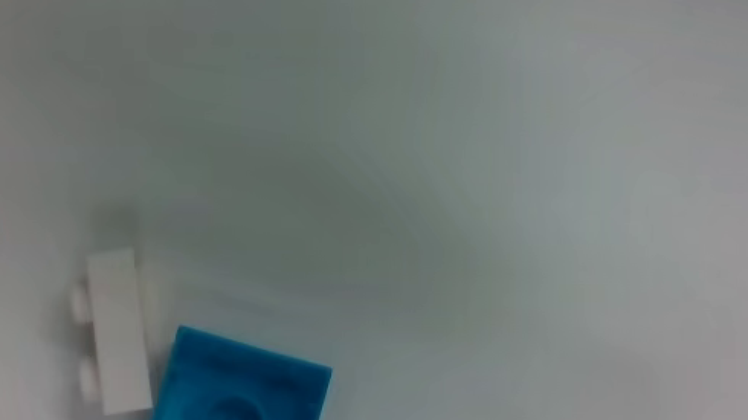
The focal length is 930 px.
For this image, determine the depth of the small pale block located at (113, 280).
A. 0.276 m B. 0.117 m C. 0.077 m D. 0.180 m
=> D.
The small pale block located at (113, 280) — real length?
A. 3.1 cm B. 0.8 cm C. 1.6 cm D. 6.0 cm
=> A.
